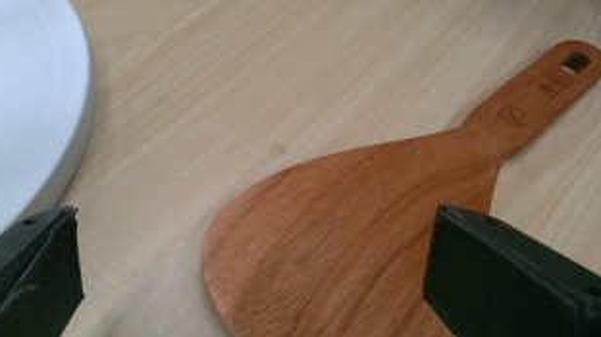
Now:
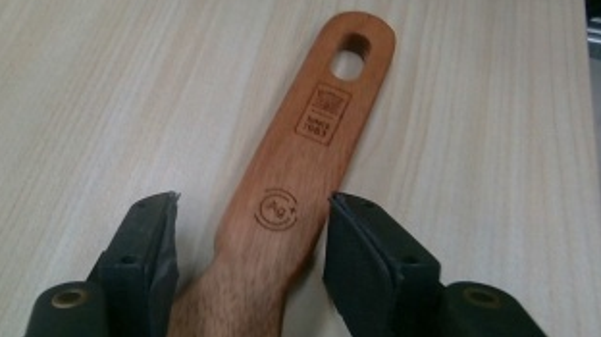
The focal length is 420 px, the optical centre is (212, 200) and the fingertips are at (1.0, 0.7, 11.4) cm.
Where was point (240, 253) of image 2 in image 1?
[480, 128]
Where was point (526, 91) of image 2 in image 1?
out of view
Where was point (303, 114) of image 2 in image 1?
[536, 79]
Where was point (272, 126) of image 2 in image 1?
[514, 78]
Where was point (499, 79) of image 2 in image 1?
out of view
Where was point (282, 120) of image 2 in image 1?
[522, 77]
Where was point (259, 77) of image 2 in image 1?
[501, 60]
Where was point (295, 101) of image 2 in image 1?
[532, 71]
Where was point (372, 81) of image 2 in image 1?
[588, 79]
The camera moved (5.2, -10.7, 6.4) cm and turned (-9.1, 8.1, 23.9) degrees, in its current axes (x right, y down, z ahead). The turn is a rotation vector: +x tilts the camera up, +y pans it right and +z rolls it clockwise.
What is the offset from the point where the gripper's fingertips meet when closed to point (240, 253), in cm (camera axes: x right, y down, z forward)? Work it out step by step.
Match in image 1: (480, 128)
Lens distortion: small
Corrected for the turn = (480, 128) rotated by (9.1, -8.1, -23.9) degrees = (354, -25)
Disparity in y = -25 - 253 = -278 px
Pixels from centre = -25 - 200 = -225 px
Depth = (focal length * move down - pixels from centre * move ahead) / disparity = (420 * (-10.7) - (-225) * 6.4) / (-278) = (-4494 - (-1440)) / (-278) = -3054 / (-278) = 11.0 cm
Right of the camera = (x - centre x) * depth / focal length = (240 - 212) * 11.0 / 420 = 0.7 cm
Down from the camera = (y - centre y) * depth / focal length = (253 - 200) * 11.0 / 420 = 1.4 cm
From the fingertips = (right, down, depth) - fingertips = (0.7, 1.4, 11.0) - (1.0, 0.7, 11.4) = (-0.3, 0.7, -0.4) cm
Is that point where the fingertips would close? yes
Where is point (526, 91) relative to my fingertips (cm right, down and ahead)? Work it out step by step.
Match in image 1: out of view, so can't triangulate
Estimated depth ≈ 13.9 cm
Right of the camera = (x - centre x) * depth / focal length = (526 - 212) * 13.9 / 420 = 10.4 cm
Down from the camera = (y - centre y) * depth / focal length = (91 - 200) * 13.9 / 420 = -3.6 cm
From the fingertips = (right, down, depth) - fingertips = (10.4, -3.6, 13.9) - (1.0, 0.7, 11.4) = (9.4, -4.3, 2.5) cm
Is that point where the fingertips would close? no
